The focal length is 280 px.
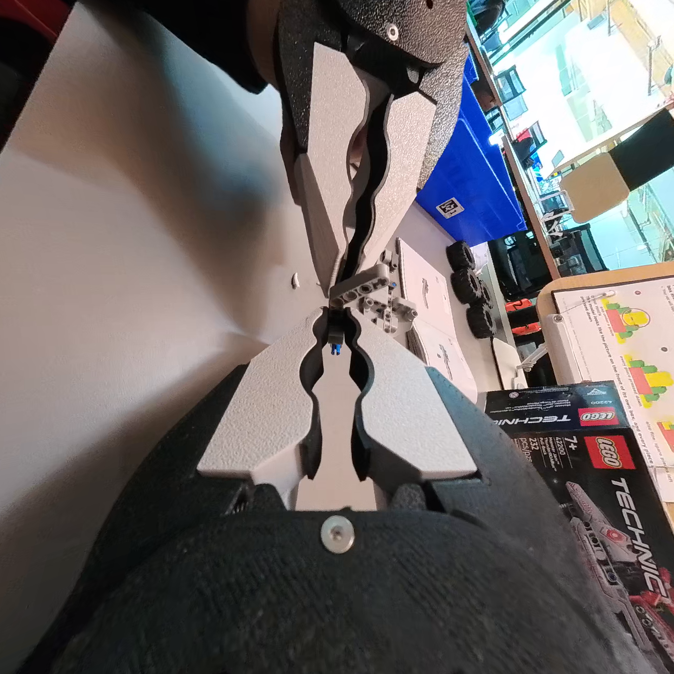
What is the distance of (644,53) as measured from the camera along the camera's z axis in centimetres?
417.1

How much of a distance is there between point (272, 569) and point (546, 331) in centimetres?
51.0

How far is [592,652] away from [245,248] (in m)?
0.20

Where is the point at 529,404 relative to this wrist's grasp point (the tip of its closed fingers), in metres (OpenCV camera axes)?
(0.245, 0.101, 0.209)

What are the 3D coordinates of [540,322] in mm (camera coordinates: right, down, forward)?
(318, -22, 442)

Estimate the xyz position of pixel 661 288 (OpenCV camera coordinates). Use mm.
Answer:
(459, -68, 401)

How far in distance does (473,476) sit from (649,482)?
0.33 m

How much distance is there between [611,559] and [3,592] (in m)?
0.41

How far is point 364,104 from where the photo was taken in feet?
0.41

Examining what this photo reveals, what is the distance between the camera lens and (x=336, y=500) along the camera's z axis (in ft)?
0.58

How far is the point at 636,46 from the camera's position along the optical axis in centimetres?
419.2

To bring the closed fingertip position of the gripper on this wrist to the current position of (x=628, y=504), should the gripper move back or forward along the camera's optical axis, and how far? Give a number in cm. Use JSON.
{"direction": "forward", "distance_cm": 10.6}

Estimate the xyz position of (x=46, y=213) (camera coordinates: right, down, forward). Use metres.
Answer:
(-0.119, -0.051, 0.116)

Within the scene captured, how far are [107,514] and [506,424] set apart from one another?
38.8 centimetres

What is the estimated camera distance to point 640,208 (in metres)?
4.94

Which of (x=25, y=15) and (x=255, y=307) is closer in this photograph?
(x=255, y=307)

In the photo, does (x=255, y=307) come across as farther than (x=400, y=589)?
Yes

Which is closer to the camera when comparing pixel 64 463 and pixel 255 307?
pixel 64 463

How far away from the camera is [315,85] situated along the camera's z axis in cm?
11.6

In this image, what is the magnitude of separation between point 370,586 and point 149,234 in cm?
16.7

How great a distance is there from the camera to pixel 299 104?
0.378ft

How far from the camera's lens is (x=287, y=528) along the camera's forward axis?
50mm

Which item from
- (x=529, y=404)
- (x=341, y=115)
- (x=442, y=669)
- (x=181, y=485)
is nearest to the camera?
(x=442, y=669)

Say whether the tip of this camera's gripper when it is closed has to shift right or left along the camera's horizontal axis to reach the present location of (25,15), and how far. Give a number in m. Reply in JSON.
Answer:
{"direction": "left", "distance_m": 0.551}

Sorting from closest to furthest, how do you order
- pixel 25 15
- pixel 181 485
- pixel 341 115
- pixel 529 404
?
pixel 181 485
pixel 341 115
pixel 529 404
pixel 25 15

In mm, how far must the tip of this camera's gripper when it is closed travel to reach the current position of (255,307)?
56

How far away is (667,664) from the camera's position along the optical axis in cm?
22.8
